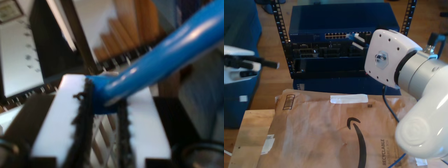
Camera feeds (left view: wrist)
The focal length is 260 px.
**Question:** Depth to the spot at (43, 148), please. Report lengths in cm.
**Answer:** 6.9 cm.

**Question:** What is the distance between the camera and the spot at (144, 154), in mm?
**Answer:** 68 mm.

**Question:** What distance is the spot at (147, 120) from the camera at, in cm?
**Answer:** 8.2 cm.

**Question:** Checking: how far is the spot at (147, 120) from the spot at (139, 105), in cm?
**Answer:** 0.8 cm.

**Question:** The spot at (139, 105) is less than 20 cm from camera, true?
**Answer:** Yes.

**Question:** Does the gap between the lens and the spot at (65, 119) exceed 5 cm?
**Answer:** Yes.

